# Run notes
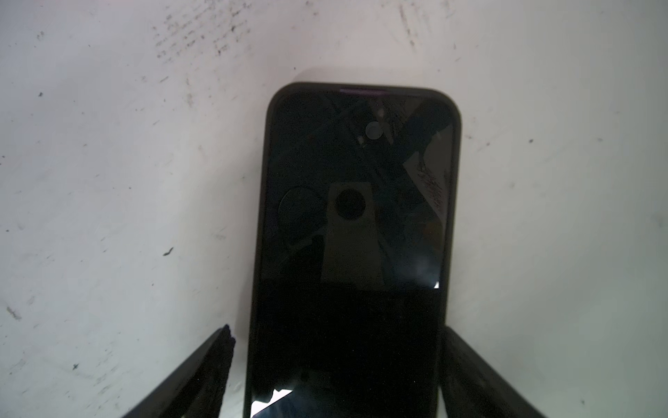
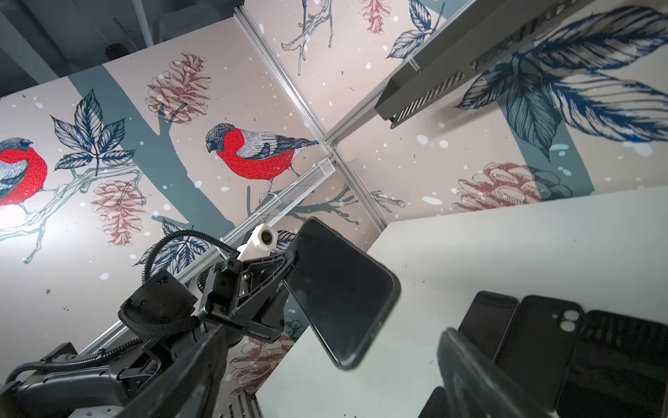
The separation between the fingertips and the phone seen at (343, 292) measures 97 millimetres.
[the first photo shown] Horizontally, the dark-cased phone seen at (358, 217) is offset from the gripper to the right.
